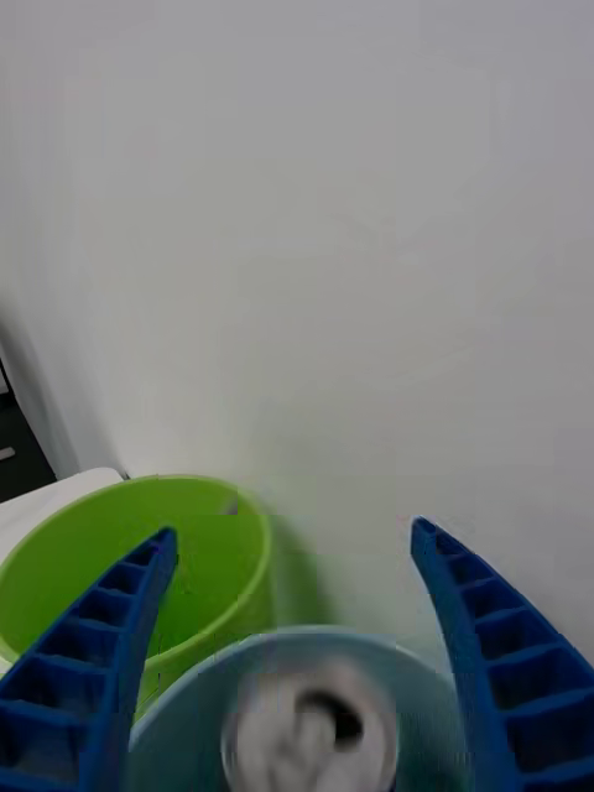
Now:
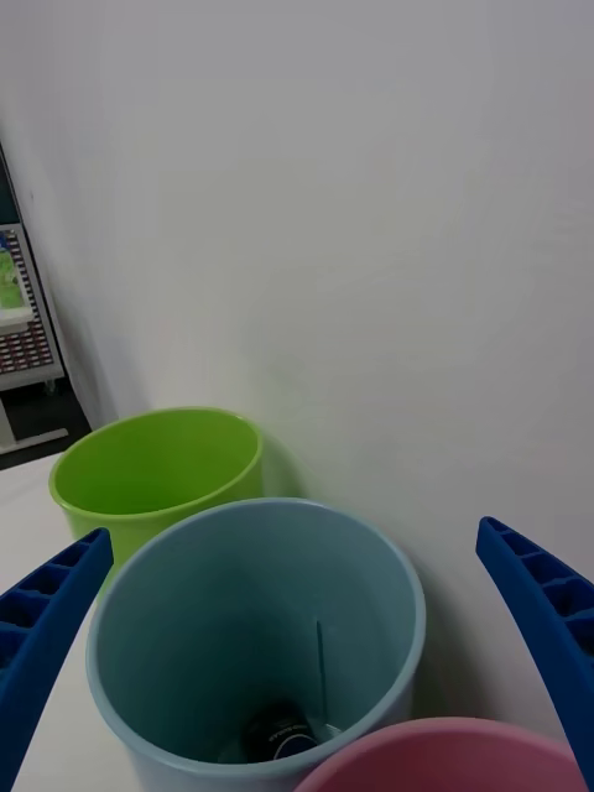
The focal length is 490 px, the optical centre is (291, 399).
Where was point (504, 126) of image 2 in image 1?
out of view
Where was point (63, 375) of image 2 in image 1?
[7, 390]
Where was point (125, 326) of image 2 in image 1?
[77, 353]
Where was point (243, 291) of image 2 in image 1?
[236, 342]
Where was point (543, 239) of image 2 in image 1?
out of view
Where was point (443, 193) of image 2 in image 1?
out of view
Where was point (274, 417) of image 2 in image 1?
[279, 496]
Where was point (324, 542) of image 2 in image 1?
[372, 688]
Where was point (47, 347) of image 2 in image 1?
out of view
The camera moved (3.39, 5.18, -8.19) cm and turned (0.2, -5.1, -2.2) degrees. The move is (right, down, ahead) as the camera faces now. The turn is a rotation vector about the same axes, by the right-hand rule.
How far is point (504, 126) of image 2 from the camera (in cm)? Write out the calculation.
In image 1: out of view, so can't triangulate
Estimated depth: about 16.8 cm
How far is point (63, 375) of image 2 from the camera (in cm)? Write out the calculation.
In image 1: (7, 390)
Lens distortion: small
Corrected for the turn = (7, 390) rotated by (-0.2, 5.1, 2.2) degrees = (63, 382)
Shift in y = 382 - 375 = 7 px, too small to triangulate
Estimated depth: about 330.5 cm
